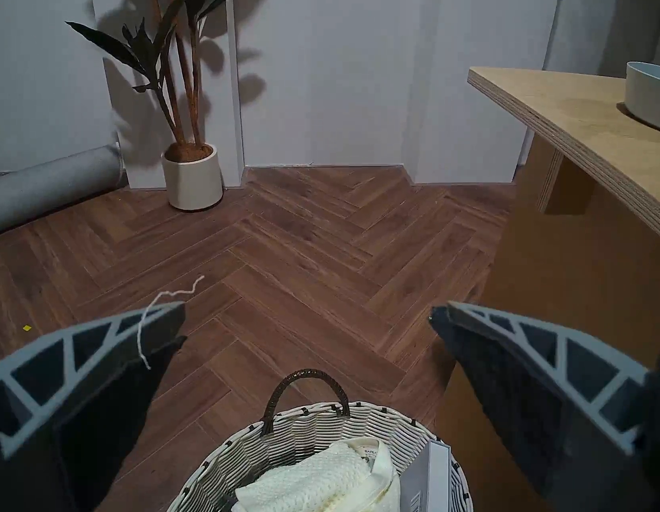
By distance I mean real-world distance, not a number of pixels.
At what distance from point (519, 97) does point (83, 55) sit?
1.769m

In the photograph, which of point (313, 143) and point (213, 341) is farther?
point (313, 143)

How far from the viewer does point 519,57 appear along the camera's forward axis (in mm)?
1446

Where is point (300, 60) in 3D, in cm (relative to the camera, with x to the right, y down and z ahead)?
(-12.4, -82.9, 156.0)

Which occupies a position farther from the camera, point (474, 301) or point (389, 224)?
point (389, 224)

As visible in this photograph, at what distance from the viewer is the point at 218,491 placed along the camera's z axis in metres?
0.520

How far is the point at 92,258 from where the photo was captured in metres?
1.269

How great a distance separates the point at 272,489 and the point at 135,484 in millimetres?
436

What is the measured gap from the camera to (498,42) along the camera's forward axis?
1.407 meters

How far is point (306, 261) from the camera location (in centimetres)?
131.0

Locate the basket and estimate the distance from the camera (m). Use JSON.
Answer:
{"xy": [310, 418], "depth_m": 0.568}

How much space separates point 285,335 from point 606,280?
831 mm

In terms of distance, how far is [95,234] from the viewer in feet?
4.492

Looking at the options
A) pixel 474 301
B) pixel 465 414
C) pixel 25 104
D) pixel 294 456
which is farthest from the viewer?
pixel 25 104

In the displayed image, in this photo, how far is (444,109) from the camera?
5.133ft

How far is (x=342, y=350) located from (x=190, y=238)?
70.0cm

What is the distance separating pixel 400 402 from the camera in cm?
93.5

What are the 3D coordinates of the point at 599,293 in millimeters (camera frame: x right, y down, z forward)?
(266, 41, 366)
